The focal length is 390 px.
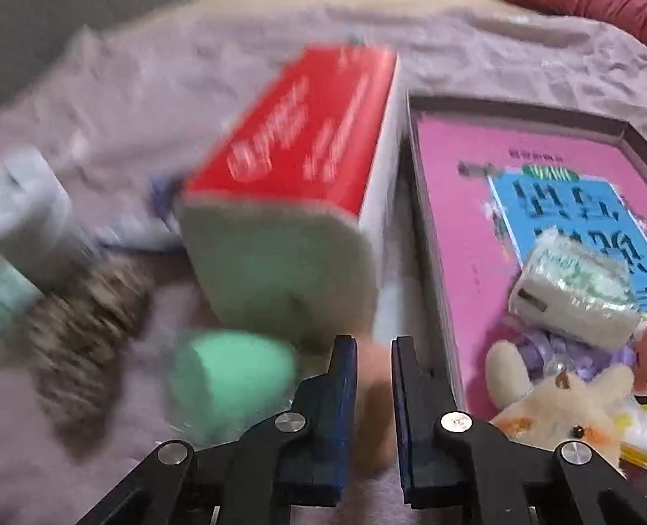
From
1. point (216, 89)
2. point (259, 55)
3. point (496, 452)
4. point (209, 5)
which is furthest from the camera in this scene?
point (209, 5)

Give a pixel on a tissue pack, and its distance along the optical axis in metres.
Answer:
(571, 288), 0.127 metres

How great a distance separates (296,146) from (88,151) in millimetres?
310

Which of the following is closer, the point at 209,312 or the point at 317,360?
the point at 317,360

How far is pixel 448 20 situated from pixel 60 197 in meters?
0.63

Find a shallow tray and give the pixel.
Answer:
[422, 194]

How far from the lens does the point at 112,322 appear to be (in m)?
0.16

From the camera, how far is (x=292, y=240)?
0.13 metres

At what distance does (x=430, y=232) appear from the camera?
18.5 centimetres

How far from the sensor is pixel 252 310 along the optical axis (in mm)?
169

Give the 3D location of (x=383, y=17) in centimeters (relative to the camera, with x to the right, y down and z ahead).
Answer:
(8.6, -40.3, 53.5)

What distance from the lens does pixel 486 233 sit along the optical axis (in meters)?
0.22

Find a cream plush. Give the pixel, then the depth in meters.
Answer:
(571, 406), 0.103 meters

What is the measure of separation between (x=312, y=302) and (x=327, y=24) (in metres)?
0.54

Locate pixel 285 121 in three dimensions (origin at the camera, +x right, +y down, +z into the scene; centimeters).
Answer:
(-1.8, -6.1, 16.0)

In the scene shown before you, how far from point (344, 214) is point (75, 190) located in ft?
0.91

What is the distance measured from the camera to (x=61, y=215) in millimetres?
156

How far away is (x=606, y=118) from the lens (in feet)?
0.89

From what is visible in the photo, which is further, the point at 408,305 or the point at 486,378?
the point at 408,305

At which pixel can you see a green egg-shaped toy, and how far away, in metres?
[228,375], 0.133 metres

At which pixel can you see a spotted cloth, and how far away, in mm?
[85, 338], 141 mm

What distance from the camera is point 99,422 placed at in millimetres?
155
